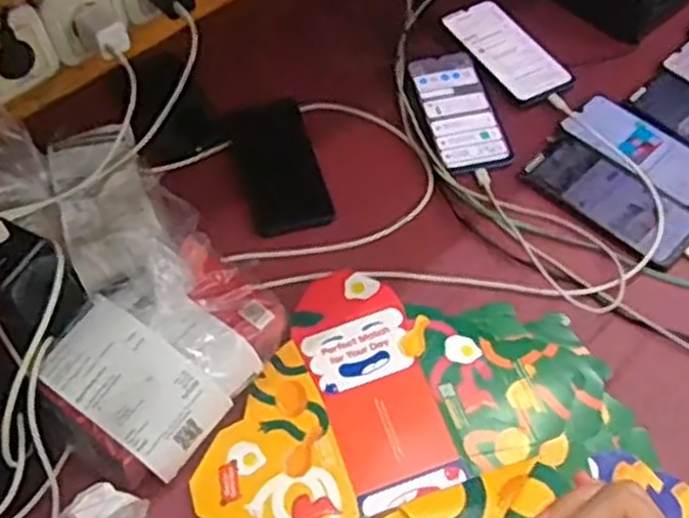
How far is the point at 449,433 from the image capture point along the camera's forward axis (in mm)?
627

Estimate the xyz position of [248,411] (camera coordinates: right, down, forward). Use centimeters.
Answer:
(-7.8, 12.5, 65.7)

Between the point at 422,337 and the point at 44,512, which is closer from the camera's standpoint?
the point at 44,512

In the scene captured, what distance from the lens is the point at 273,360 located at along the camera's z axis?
679mm

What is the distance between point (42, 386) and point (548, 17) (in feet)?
2.297

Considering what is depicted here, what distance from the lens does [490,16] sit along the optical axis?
0.966 metres

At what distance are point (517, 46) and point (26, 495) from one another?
2.262 feet

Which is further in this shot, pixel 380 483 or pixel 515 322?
pixel 515 322

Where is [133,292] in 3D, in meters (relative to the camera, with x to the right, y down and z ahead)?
(-0.169, 0.027, 0.647)

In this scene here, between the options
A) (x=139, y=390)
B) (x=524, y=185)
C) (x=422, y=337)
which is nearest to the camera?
(x=139, y=390)

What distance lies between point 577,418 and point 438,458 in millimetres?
123

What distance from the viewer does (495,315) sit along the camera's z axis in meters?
0.702

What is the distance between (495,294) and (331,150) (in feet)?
0.749

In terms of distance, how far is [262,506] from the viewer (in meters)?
0.608

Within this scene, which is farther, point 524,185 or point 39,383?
point 524,185

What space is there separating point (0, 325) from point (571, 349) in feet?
1.601

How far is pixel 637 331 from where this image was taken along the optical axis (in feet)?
2.321

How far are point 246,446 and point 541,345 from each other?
261 mm

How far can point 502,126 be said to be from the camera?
853mm

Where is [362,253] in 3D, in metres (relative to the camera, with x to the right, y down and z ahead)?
(0.017, -0.005, 0.764)

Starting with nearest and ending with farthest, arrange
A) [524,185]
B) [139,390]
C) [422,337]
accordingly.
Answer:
[139,390] → [422,337] → [524,185]

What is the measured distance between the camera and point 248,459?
0.631m

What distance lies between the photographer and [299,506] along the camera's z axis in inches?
23.84
